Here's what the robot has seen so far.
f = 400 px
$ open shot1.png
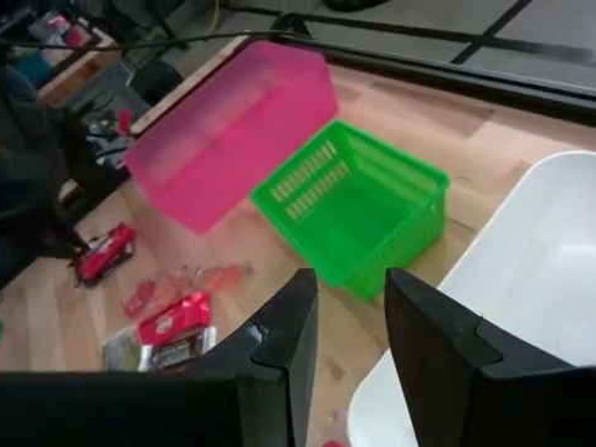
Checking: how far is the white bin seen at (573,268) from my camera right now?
245 millimetres
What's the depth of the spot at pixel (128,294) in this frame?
473 millimetres
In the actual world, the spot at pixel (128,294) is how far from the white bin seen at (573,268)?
434 millimetres
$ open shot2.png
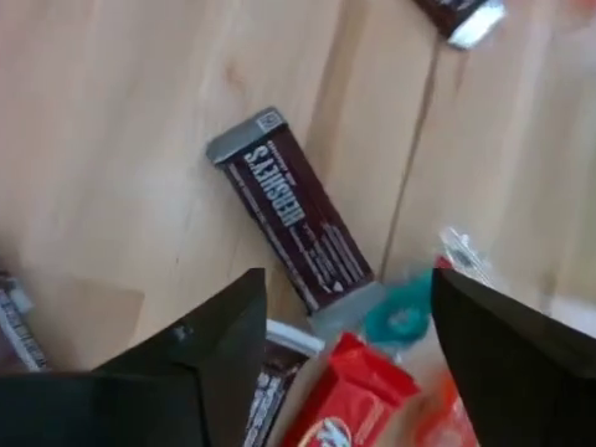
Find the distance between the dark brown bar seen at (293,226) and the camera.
153 millimetres
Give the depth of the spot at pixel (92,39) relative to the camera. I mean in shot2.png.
147 millimetres
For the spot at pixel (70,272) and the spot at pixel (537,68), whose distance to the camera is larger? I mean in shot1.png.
the spot at pixel (537,68)
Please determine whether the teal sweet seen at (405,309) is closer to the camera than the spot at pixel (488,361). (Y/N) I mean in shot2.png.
N
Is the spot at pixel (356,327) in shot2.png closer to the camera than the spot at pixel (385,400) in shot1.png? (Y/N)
Y
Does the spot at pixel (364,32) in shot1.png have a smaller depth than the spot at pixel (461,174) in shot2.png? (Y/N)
N
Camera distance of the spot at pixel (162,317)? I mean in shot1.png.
400 millimetres
